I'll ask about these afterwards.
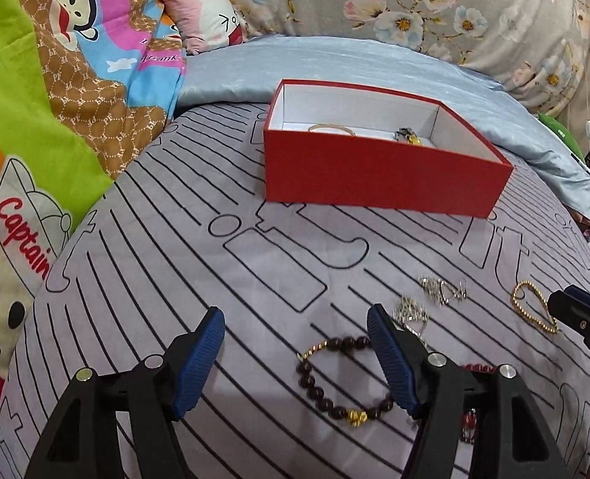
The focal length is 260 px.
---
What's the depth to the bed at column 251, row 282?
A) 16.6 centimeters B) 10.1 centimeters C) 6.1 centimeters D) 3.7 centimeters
A)

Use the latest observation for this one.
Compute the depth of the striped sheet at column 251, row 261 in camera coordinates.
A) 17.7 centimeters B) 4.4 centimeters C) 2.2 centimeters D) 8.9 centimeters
A)

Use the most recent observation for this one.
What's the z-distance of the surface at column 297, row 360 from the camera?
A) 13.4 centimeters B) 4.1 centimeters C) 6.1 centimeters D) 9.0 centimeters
A)

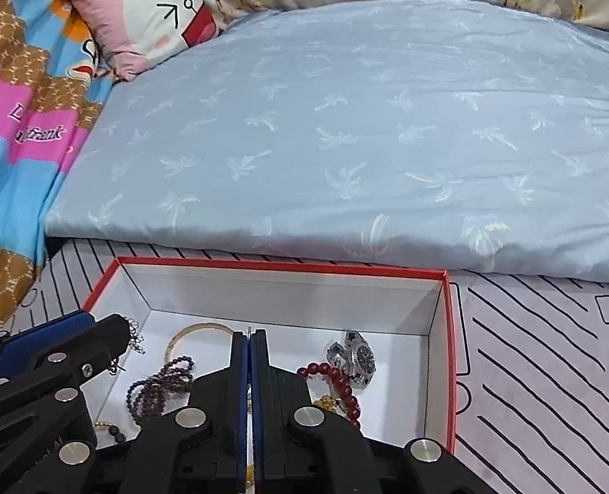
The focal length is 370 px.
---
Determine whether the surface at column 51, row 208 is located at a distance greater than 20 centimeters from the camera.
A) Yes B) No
A)

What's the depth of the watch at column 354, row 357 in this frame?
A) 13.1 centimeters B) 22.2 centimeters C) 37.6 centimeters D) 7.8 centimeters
B)

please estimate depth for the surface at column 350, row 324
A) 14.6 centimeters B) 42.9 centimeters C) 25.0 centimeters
C)

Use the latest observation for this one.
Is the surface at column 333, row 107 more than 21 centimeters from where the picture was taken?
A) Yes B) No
A)

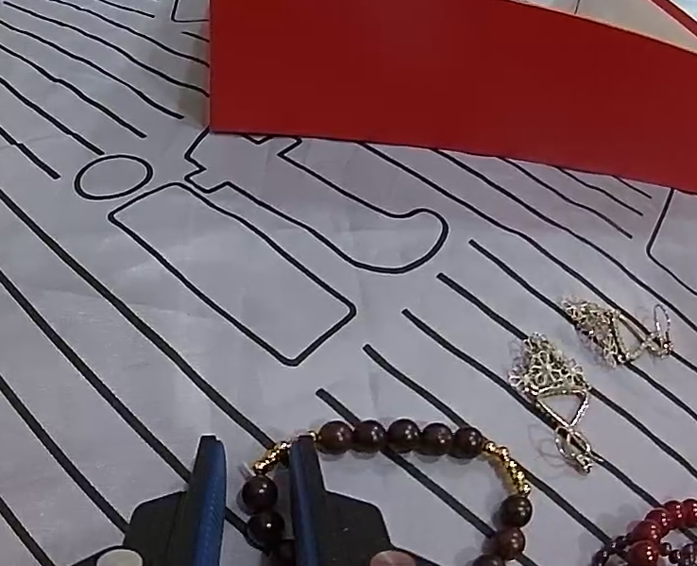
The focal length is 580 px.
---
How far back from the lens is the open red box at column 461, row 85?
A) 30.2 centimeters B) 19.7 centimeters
B)

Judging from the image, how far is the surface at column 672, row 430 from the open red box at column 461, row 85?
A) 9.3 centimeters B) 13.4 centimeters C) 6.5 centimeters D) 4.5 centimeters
B)

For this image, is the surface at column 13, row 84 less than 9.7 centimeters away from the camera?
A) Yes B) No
B)

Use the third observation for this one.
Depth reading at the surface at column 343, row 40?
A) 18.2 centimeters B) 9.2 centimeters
A)

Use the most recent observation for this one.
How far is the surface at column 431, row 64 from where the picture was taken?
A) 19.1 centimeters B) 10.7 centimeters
A)

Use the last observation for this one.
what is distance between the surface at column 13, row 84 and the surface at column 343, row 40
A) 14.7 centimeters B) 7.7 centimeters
A)

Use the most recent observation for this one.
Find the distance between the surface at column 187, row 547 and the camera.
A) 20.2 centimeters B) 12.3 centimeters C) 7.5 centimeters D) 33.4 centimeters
C)

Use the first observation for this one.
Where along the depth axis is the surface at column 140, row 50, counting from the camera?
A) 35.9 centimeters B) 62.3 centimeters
A)

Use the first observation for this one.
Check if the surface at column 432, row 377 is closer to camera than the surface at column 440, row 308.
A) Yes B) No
A)

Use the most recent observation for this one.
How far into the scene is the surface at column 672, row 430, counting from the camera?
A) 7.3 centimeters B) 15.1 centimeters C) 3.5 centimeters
B)

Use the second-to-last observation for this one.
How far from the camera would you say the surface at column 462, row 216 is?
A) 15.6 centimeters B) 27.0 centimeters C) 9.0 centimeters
B)

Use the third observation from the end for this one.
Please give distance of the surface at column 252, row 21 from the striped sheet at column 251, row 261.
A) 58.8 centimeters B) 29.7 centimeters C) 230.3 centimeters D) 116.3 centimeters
D)

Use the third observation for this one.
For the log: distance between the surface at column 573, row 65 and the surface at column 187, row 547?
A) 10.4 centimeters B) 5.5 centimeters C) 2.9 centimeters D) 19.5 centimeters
D)

